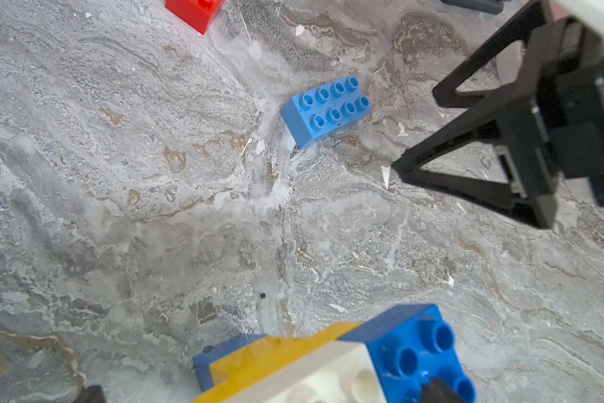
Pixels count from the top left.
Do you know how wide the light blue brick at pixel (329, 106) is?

Around 3.1 cm.

